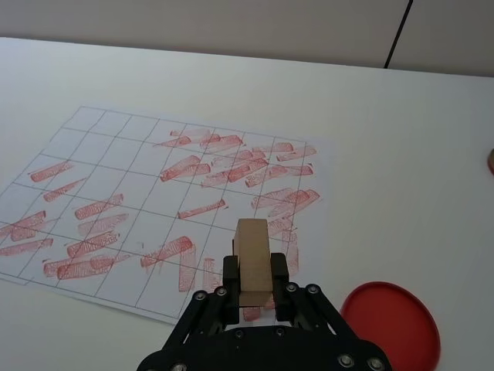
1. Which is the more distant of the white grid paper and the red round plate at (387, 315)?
the white grid paper
